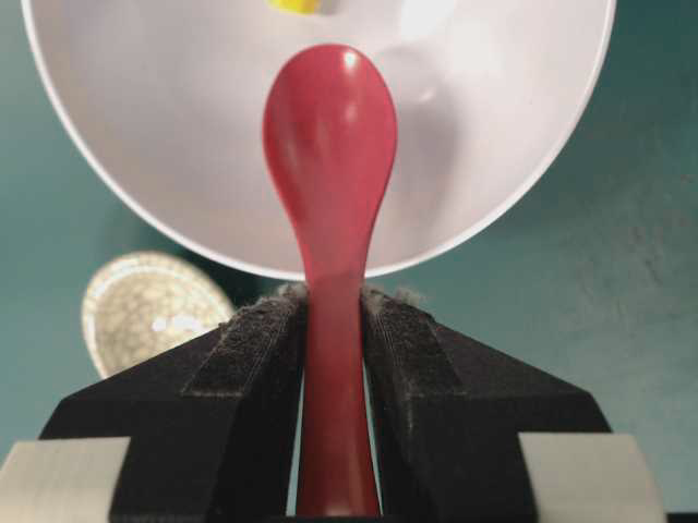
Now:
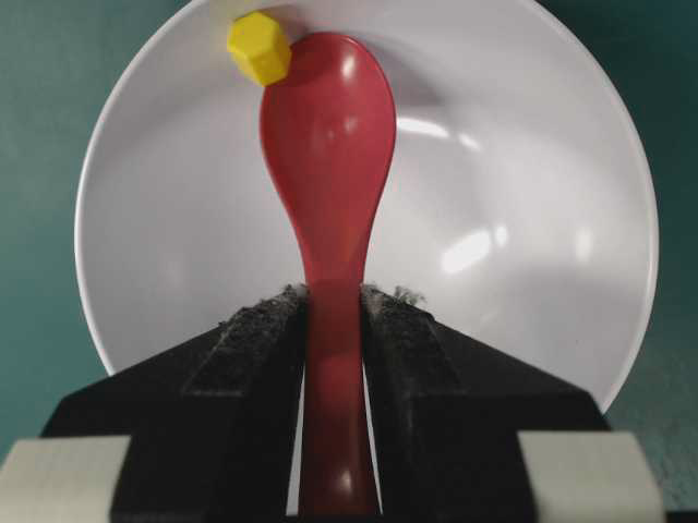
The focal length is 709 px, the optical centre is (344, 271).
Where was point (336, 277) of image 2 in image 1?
moved
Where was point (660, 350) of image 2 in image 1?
[626, 48]
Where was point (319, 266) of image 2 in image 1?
moved
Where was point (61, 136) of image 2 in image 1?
out of view
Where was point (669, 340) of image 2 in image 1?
[636, 37]
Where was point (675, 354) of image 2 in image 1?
[642, 53]
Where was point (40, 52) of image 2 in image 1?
out of view
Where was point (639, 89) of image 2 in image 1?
out of view
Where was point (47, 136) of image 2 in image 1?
out of view
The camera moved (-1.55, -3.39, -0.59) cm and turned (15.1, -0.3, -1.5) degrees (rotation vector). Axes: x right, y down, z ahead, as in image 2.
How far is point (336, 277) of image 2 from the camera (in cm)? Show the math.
Same point in image 1: it moved, so can't triangulate
Depth ≈ 16.5 cm
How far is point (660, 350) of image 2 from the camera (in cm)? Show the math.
Same point in image 1: (626, 48)
Lens distortion: small
Corrected for the turn = (626, 48) rotated by (-15.1, 0.3, 1.5) degrees = (621, 249)
Parallax in y = 249 - 350 = -101 px
Pixels from centre = 249 - 271 = -22 px
Depth = (focal length * move down - pixels from centre * move ahead) / parallax = (709 * (-3.39) - (-22) * (-0.59)) / (-101) = (-2403.51 - 12.98) / (-101) = -2416.49 / (-101) = 23.9 cm
